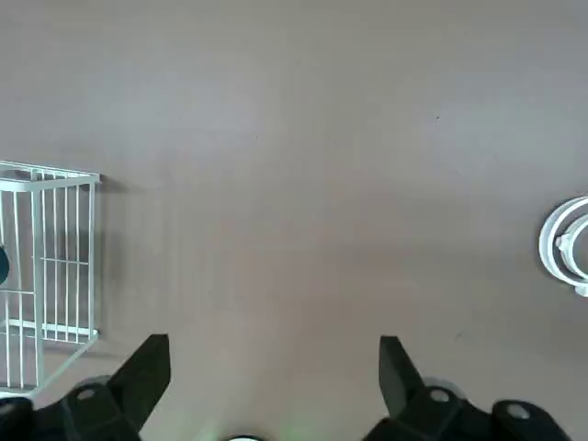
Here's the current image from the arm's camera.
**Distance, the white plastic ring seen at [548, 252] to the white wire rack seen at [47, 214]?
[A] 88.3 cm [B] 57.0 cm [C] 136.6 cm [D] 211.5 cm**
A

